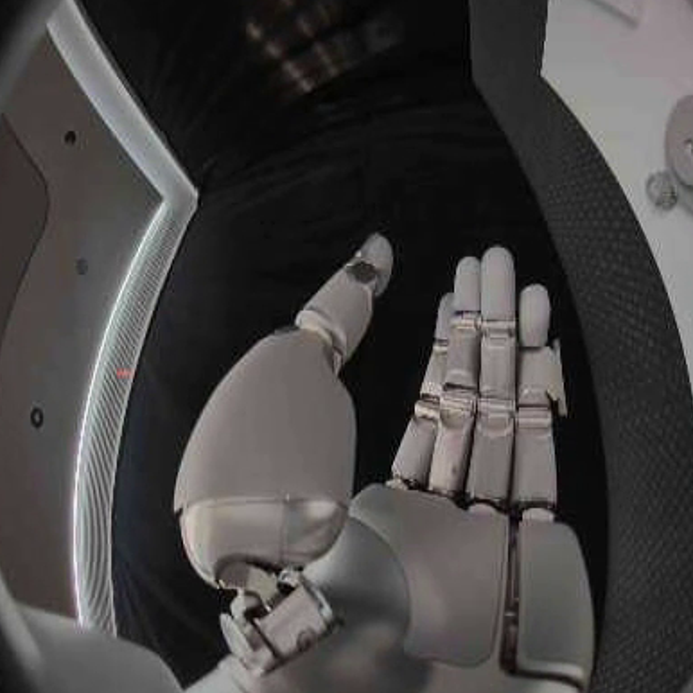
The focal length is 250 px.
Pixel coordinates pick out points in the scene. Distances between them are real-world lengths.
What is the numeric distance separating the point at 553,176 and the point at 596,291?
0.422ft

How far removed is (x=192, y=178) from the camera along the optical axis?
58.52 inches

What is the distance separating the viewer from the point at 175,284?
1.183 meters

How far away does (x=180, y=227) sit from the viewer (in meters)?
1.409

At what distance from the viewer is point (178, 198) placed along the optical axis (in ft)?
4.593

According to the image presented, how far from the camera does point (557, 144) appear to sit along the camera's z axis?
17.5 cm

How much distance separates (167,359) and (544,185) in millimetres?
1315

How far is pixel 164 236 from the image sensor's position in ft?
4.321

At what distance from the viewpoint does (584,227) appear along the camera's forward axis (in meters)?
0.159

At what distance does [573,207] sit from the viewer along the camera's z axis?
0.171 m

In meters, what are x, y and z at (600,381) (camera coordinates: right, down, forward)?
(0.239, 0.027, 0.153)

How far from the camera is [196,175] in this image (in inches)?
58.45

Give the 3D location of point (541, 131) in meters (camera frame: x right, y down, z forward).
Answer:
(0.235, -0.220, 0.199)

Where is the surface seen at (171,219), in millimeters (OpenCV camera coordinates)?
(-1189, -664, 1359)
